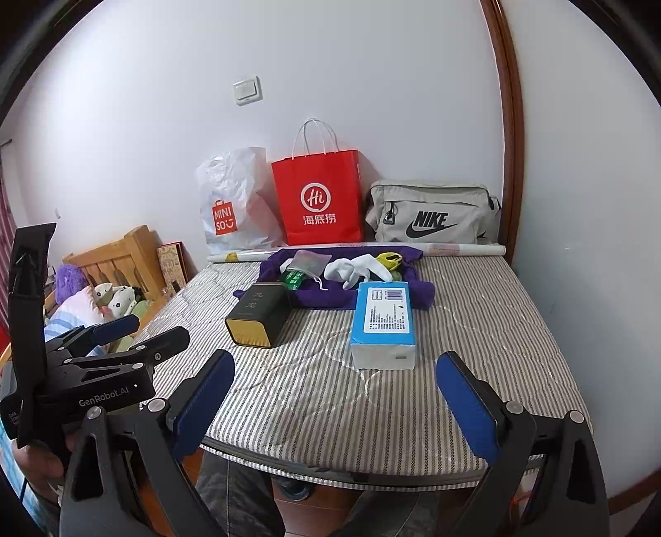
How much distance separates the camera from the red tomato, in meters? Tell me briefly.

I can't see the red tomato here.

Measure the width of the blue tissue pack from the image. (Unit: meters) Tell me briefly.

Measured across, the blue tissue pack comes to 0.090 m.

